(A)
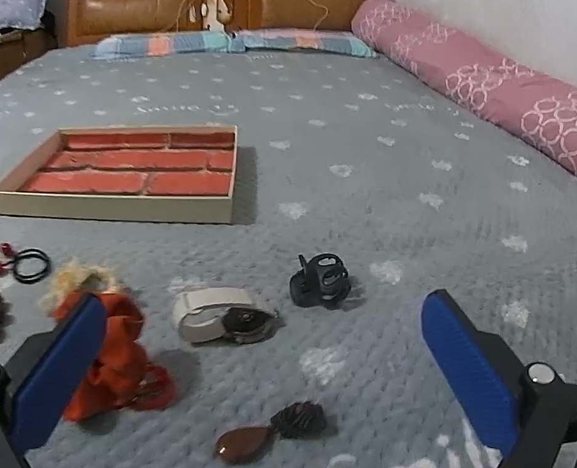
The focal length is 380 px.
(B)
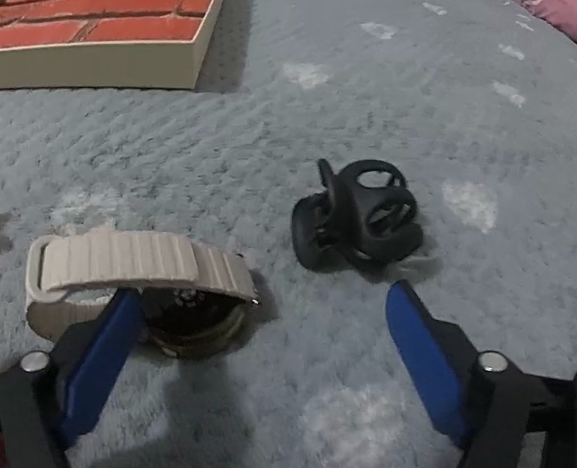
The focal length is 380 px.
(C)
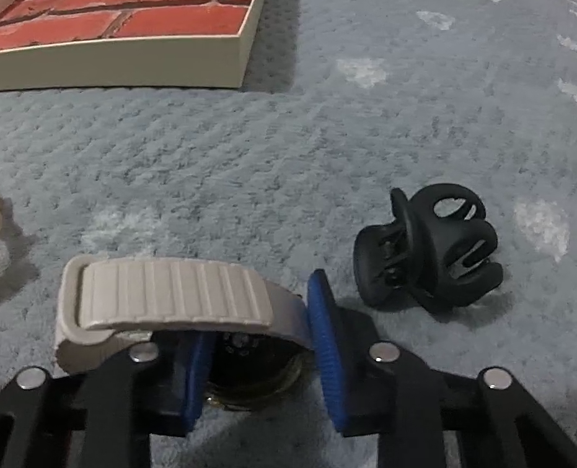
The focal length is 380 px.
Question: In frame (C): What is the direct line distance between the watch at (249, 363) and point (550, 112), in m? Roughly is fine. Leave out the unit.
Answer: 0.25

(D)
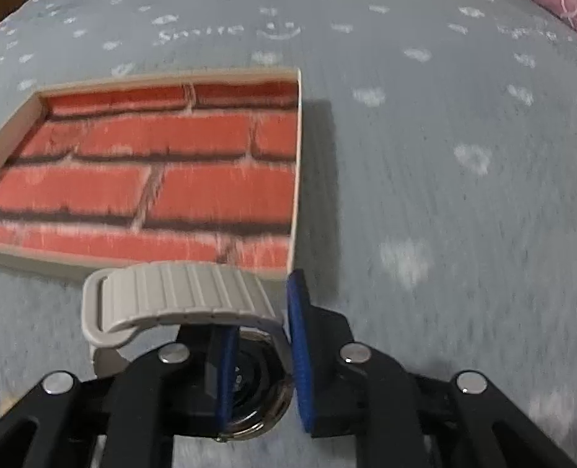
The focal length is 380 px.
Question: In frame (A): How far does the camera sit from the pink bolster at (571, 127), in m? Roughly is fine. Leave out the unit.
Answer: 0.59

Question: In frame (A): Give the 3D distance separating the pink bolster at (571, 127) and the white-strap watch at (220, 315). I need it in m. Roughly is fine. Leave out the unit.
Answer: 0.73

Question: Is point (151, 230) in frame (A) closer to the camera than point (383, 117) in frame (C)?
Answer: No.

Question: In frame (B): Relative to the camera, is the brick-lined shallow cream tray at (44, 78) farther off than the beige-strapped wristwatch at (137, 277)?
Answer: Yes.

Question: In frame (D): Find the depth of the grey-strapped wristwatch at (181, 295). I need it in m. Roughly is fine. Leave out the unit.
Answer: 0.09

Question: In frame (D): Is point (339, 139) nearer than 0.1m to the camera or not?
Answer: No.

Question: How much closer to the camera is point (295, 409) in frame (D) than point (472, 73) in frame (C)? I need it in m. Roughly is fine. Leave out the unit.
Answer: 0.04

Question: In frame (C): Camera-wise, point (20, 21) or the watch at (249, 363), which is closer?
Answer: watch at (249, 363)

